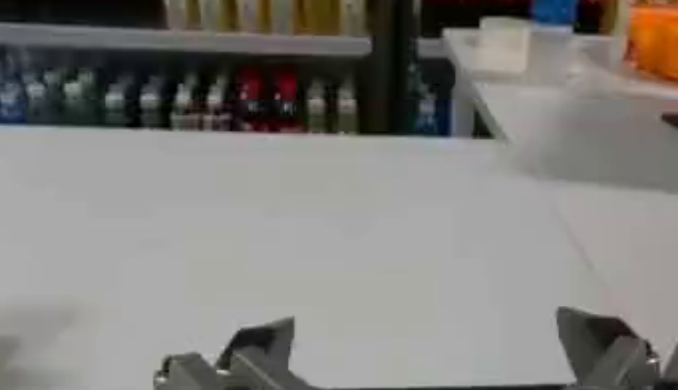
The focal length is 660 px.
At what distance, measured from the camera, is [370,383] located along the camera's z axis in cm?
39.7

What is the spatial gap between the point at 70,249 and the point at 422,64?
1.103 metres

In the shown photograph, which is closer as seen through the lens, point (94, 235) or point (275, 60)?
point (94, 235)

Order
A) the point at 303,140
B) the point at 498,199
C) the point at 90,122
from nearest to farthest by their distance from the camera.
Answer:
the point at 498,199 → the point at 303,140 → the point at 90,122

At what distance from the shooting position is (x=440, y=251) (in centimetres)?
53.5

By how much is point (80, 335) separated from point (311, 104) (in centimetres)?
110.5

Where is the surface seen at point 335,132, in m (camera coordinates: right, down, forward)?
(-0.005, -0.144, 1.530)

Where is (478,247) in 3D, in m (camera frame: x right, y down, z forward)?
(0.117, 0.044, 0.542)

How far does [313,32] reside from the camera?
1.440 meters

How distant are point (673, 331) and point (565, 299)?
77 millimetres

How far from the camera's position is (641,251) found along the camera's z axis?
53.8cm

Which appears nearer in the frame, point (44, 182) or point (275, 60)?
point (44, 182)

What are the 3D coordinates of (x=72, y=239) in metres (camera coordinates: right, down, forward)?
(-0.208, 0.035, 0.545)

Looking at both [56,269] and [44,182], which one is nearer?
[56,269]

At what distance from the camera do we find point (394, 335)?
0.438 m

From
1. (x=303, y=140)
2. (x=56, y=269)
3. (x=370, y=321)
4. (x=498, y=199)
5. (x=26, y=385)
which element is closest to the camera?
(x=26, y=385)

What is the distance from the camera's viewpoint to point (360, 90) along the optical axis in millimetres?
1606

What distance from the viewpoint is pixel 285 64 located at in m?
1.625

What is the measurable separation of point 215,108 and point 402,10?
46.6cm

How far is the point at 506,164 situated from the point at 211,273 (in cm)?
34.8

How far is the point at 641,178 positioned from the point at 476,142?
0.617 ft

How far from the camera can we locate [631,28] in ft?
3.496

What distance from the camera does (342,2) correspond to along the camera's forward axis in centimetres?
140.7
